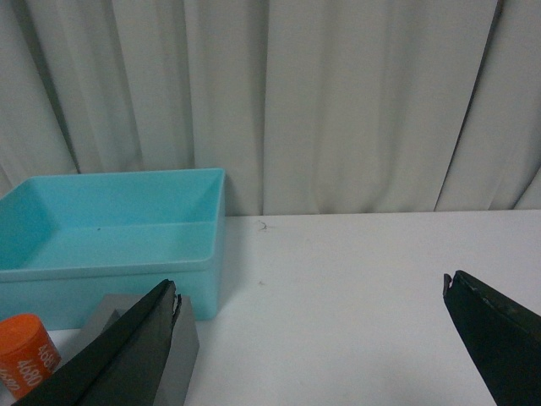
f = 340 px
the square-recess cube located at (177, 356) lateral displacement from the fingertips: Left by 3.7 inches.
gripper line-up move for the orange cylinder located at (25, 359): Left by 9.0 inches, down by 7.8 inches.
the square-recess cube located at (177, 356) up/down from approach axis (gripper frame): Down by 8.1 inches.
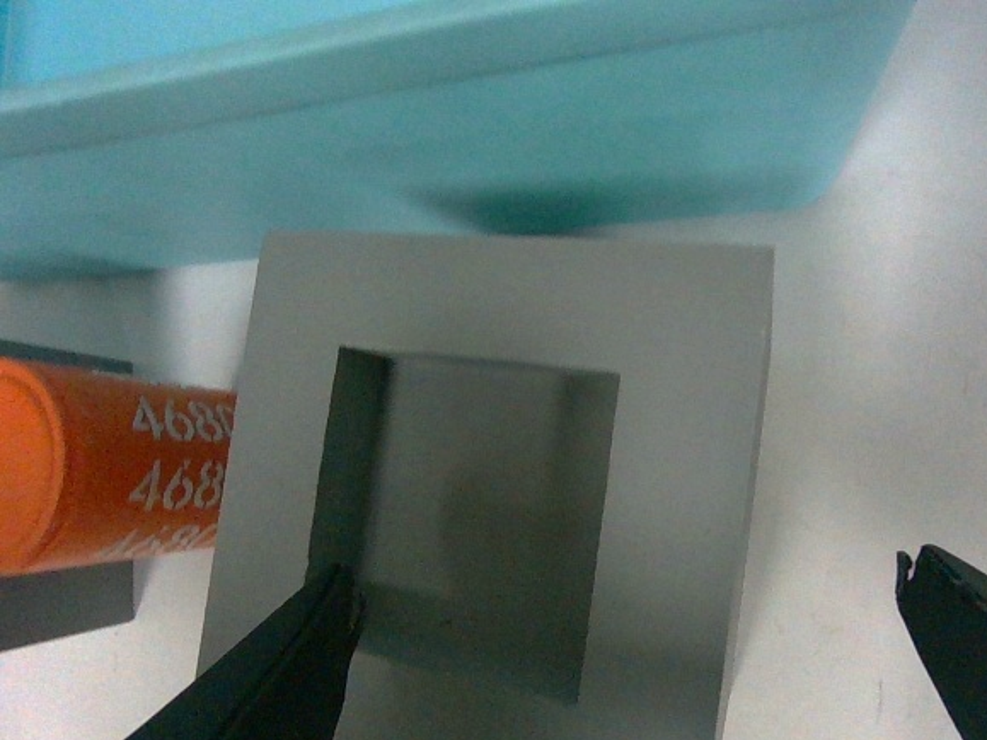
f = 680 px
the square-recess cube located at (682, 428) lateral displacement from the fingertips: Right by 0.5 inches.
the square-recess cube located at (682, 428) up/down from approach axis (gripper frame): Up by 0.7 inches.
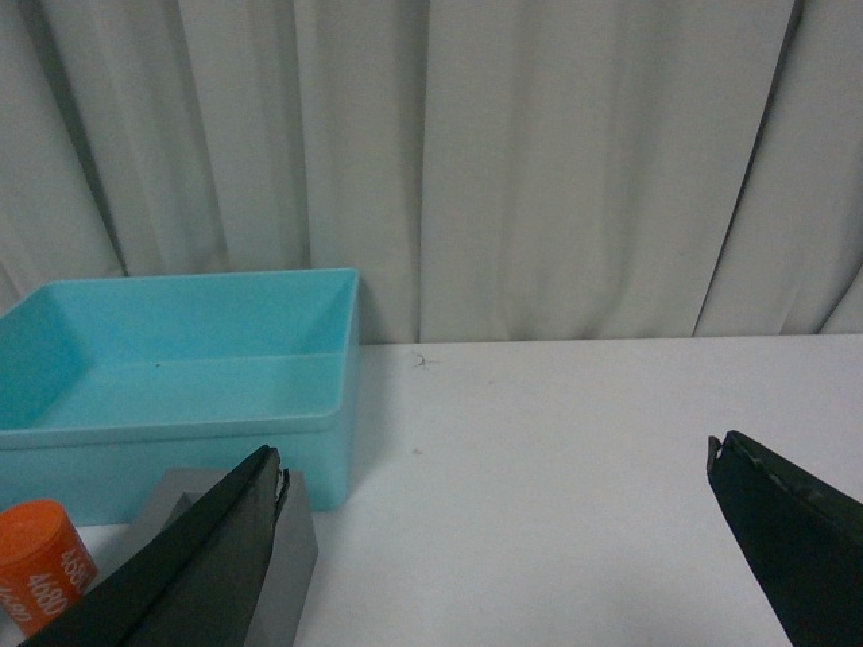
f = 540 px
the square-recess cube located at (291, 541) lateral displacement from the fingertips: Left by 3.7 inches.
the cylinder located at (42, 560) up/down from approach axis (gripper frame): Down by 7.5 inches.
